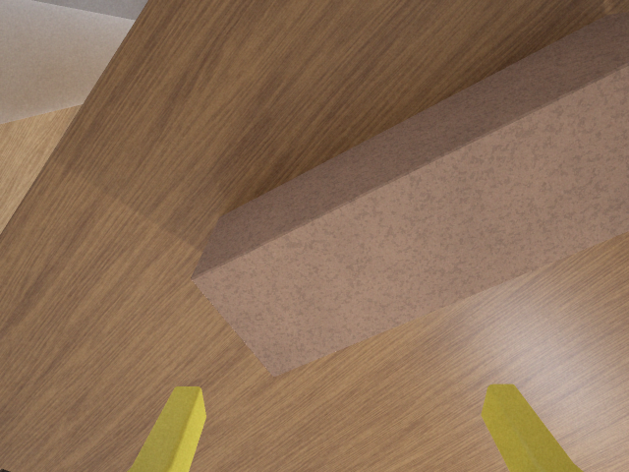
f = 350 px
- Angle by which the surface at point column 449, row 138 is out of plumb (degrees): 0
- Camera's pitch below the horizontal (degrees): 62
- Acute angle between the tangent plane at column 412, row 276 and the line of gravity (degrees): 90
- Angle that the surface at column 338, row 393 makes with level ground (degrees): 0
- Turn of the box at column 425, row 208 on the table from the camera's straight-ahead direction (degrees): 67
